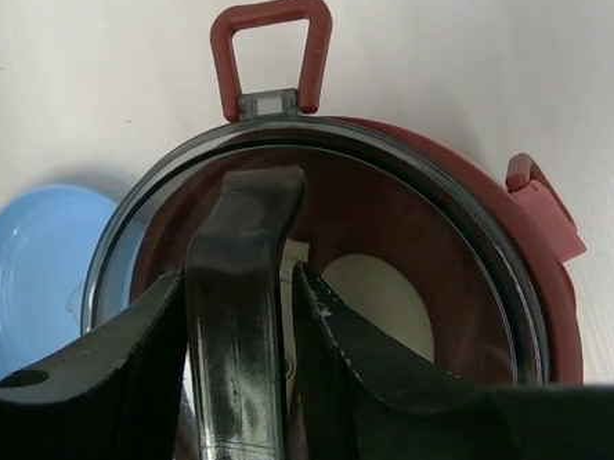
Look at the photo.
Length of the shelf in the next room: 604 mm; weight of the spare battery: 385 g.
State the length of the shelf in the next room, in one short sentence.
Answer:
The shelf in the next room is 604 mm long.
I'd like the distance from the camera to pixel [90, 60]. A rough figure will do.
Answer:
15 inches
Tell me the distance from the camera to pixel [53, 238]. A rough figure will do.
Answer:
16 inches
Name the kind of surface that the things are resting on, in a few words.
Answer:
A plain white surface
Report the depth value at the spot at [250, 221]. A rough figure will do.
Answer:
5 inches
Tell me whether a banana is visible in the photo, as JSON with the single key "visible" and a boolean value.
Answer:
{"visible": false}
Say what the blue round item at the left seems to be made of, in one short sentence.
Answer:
It seems to be made of plastic.
